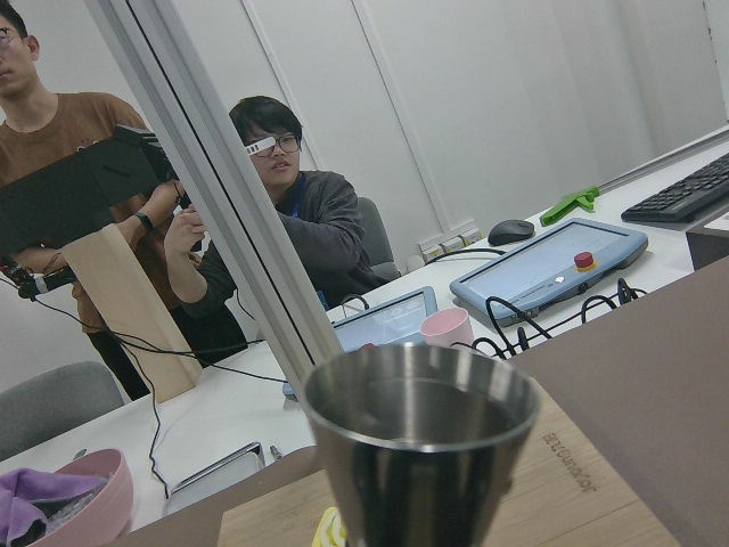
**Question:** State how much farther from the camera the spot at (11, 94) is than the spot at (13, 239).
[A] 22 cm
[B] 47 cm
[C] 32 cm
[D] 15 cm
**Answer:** [C]

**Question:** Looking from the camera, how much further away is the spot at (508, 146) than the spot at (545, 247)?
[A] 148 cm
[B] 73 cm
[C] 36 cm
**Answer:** [A]

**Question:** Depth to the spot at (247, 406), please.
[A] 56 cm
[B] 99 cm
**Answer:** [B]

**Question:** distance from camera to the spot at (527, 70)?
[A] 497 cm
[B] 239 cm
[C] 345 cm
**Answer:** [B]

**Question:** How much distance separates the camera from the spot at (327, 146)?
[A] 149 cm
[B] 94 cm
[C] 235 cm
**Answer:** [C]

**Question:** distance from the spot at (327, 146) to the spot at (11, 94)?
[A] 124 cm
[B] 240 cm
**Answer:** [A]

